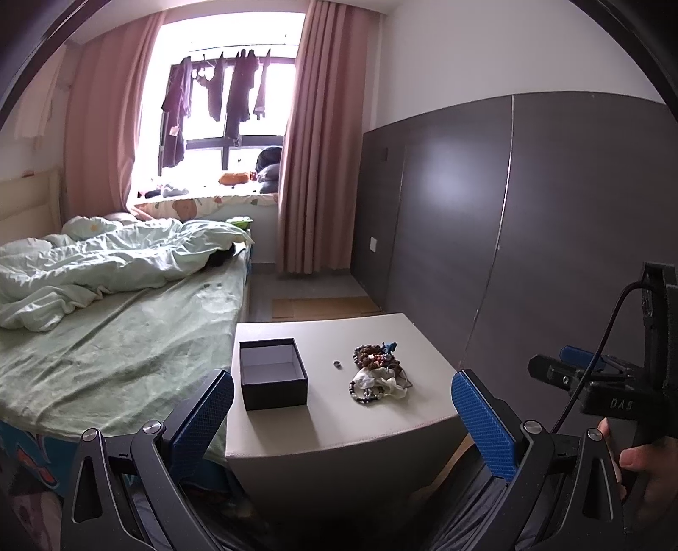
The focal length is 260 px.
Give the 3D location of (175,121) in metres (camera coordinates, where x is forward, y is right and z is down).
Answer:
(1.533, -1.422, -1.496)

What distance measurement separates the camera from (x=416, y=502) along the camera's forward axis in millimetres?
516

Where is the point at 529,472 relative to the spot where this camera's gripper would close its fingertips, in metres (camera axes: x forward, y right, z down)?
(-0.085, 0.053, 0.015)

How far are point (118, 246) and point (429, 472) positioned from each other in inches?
59.05

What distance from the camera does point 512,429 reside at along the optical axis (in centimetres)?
6.5

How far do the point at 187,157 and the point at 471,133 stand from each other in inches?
108.54

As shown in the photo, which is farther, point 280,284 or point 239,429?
point 280,284

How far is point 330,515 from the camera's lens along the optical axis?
1.558 ft

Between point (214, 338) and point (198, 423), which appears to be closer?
point (198, 423)

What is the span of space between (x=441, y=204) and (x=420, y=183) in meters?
0.212

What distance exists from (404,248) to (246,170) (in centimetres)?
201.2

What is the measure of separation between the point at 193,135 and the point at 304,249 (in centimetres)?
191.6

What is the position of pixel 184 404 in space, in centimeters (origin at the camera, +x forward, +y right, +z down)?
(8.0, -5.9, 4.2)

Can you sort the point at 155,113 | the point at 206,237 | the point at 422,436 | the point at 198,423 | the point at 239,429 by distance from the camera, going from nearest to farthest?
the point at 198,423 < the point at 239,429 < the point at 422,436 < the point at 206,237 < the point at 155,113

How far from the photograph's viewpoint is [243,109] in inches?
69.80

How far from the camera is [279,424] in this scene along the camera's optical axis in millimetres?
354

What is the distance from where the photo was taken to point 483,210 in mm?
795

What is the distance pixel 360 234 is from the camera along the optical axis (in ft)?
6.391

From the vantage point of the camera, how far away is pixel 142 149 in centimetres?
170.1

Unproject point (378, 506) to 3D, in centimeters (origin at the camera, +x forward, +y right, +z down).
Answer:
(51.5, 10.0, 55.6)

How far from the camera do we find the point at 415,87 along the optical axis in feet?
3.598

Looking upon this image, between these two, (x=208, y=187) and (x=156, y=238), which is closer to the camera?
(x=156, y=238)

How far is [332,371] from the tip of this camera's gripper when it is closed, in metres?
0.376

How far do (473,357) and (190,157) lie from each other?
3063 mm

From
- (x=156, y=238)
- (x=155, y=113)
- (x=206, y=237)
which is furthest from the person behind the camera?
(x=155, y=113)

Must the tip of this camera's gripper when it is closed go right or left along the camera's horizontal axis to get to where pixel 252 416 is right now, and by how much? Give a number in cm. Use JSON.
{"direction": "left", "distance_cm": 13.8}

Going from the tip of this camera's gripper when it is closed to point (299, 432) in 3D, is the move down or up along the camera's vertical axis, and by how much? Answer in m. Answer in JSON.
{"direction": "down", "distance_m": 0.170}
